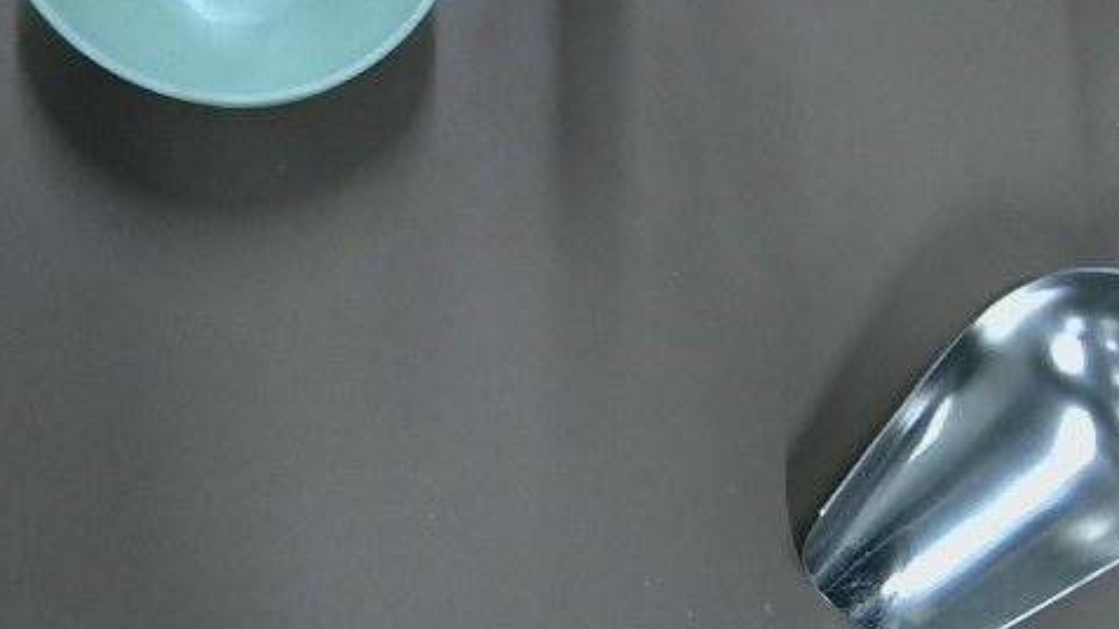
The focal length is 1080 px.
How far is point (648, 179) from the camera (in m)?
0.378
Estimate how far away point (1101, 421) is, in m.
0.372
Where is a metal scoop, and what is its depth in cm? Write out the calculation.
Location: (1045, 451)
Edge pixels: (953, 343), (1102, 574)
Size in the image = sqrt((1102 - 953)**2 + (574 - 343)**2) = 275 px
Real size ~ 9.4 cm
Depth = focal length * real size / size in the image = 1080 * 9.4 / 275 = 36.9 cm
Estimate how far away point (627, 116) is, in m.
0.378
